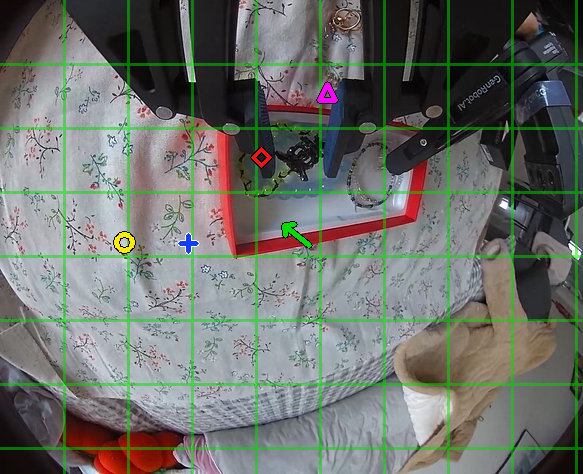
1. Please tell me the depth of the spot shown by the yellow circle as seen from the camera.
~15.1 cm
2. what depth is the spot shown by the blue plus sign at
~18.2 cm
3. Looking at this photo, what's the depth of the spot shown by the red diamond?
~9.9 cm
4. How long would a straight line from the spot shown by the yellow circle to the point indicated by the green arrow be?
~14.2 cm
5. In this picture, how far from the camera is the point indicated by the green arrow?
~16.4 cm
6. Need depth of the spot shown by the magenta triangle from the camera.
~17.5 cm
